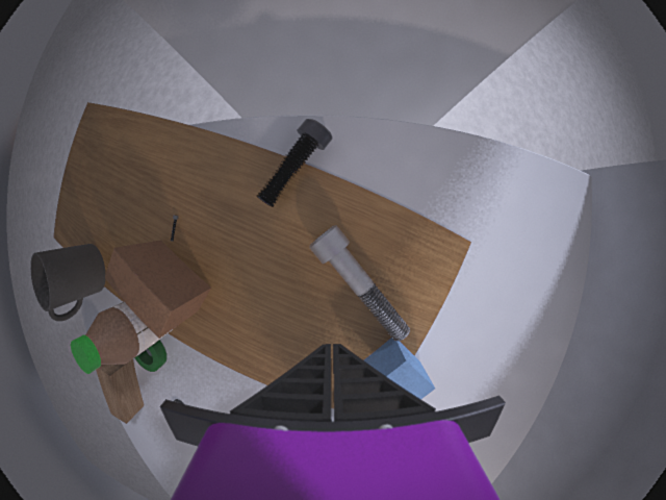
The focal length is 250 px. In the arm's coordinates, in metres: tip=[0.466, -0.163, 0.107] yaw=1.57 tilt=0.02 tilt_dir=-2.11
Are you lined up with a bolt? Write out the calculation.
Bolt: pixel (358, 280)
Spot straight below the gripper: (333, 296)
Gap right in the picture ≈ 0.021 m
Gap up in the picture ≈ 0.023 m
Picture right, in the arm's axes = (cos(yaw), sin(yaw)) = (cos(1.57), sin(1.57)) = (0.001, 1.000)
Picture up, in the arm's axes = (-sin(yaw), cos(yaw)) = (-1.000, 0.001)
Move = gap right × picture right + gap up × picture up = 0.021 × (0.001, 1.000) + 0.023 × (-1.000, 0.001) = (-0.023, 0.021) m
Target = tip + move = (0.466, -0.163) + (-0.023, 0.021) = (0.443, -0.142) m
Length of the move = √((-0.023)² + 0.021²) = 0.031 m
Lined up (within 0.02 m)? 0.031 ≥ 0.02, so no
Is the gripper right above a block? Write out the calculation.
Block: pixel (401, 368)
Spot straight below the gripper: (333, 296)
Gap right in the picture ≈ 0.059 m
Gap up in the picture ≈ -0.052 m
Picture right, in the arm's axes = (cos(yaw), sin(yaw)) = (cos(1.57), sin(1.57)) = (0.001, 1.000)
Picture up, in the arm's axes = (-sin(yaw), cos(yaw)) = (-1.000, 0.001)
Move = gap right × picture right + gap up × picture up = 0.059 × (0.001, 1.000) + (-0.052) × (-1.000, 0.001) = (0.052, 0.059) m
Target = tip + move = (0.466, -0.163) + (0.052, 0.059) = (0.518, -0.104) m
Length of the move = √(0.052² + 0.059²) = 0.079 m
Lined up (within 0.02 m)? 0.079 ≥ 0.02, so no
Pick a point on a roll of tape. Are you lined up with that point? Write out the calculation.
Roll of tape: pixel (157, 355)
Spot straight below the gripper: (333, 296)
Gap right in the picture ≈ -0.221 m
Gap up in the picture ≈ -0.083 m
Picture right, in the arm's axes = (cos(yaw), sin(yaw)) = (cos(1.57), sin(1.57)) = (0.001, 1.000)
Picture up, in the arm's axes = (-sin(yaw), cos(yaw)) = (-1.000, 0.001)
Move = gap right × picture right + gap up × picture up = -0.221 × (0.001, 1.000) + (-0.083) × (-1.000, 0.001) = (0.083, -0.221) m
Target = tip + move = (0.466, -0.163) + (0.083, -0.221) = (0.549, -0.384) m
Length of the move = √(0.083² + (-0.221)²) = 0.236 m
Lined up (within 0.02 m)? 0.236 ≥ 0.02, so no
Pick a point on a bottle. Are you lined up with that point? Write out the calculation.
Bottle: pixel (112, 339)
Spot straight below the gripper: (333, 296)
Gap right in the picture ≈ -0.182 m
Gap up in the picture ≈ -0.013 m
Picture right, in the arm's axes = (cos(yaw), sin(yaw)) = (cos(1.57), sin(1.57)) = (0.001, 1.000)
Picture up, in the arm's axes = (-sin(yaw), cos(yaw)) = (-1.000, 0.001)
Move = gap right × picture right + gap up × picture up = -0.182 × (0.001, 1.000) + (-0.013) × (-1.000, 0.001) = (0.013, -0.182) m
Target = tip + move = (0.466, -0.163) + (0.013, -0.182) = (0.479, -0.345) m
Length of the move = √(0.013² + (-0.182)²) = 0.182 m
Lined up (within 0.02 m)? 0.182 ≥ 0.02, so no
